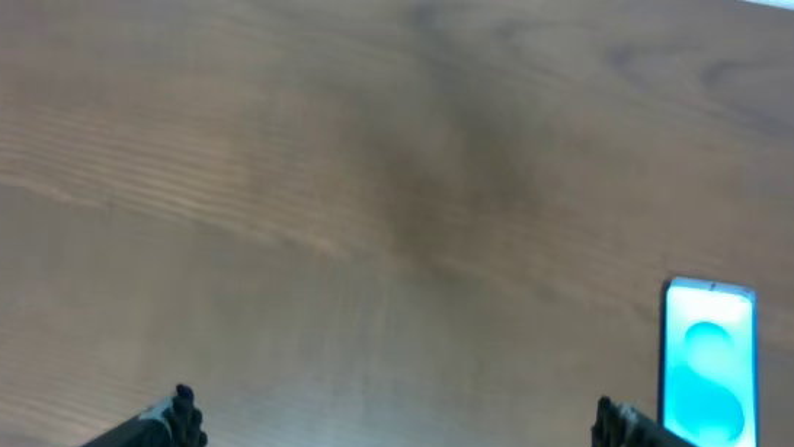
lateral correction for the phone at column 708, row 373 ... right
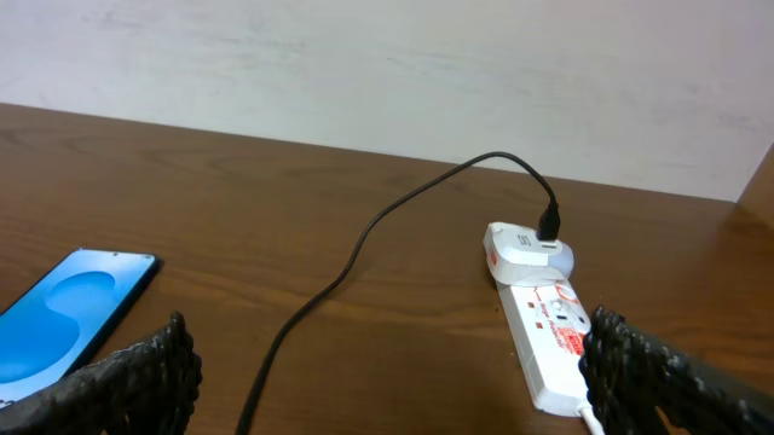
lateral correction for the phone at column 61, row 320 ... left
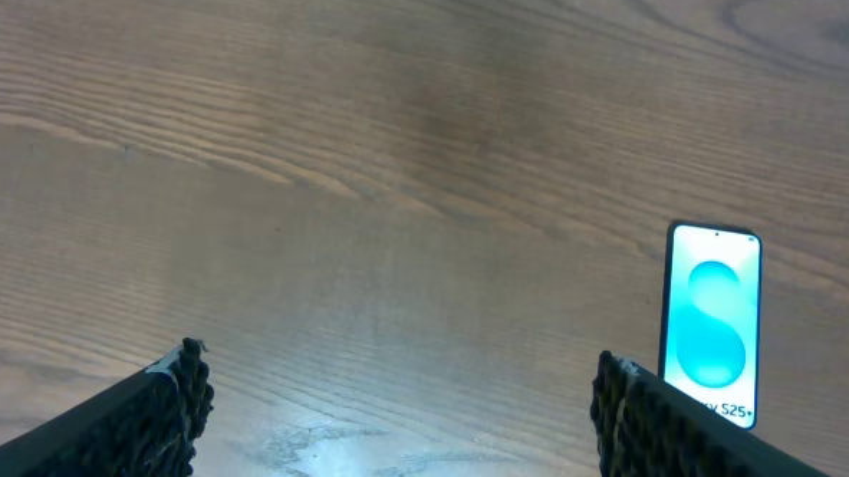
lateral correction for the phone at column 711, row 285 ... right
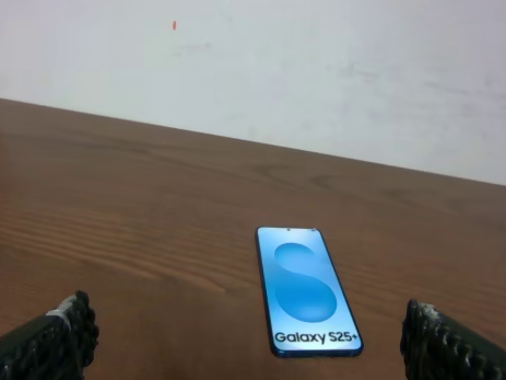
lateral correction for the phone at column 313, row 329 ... right
